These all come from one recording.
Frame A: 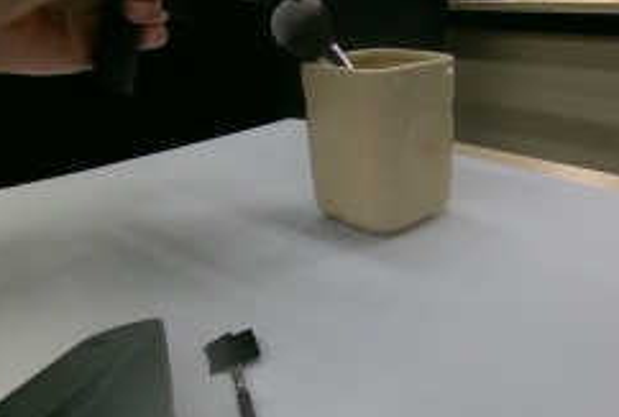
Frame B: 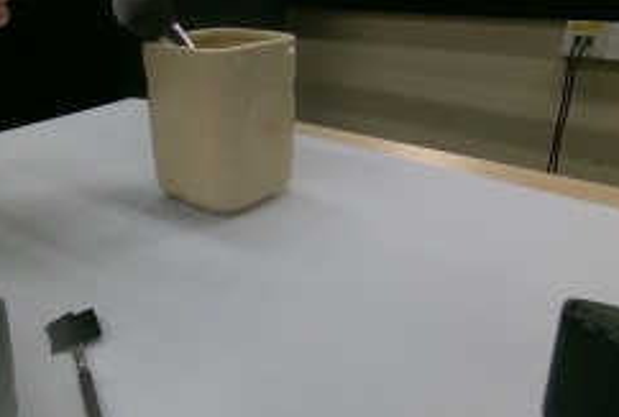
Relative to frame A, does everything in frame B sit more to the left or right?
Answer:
left
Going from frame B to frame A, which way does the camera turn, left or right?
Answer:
left
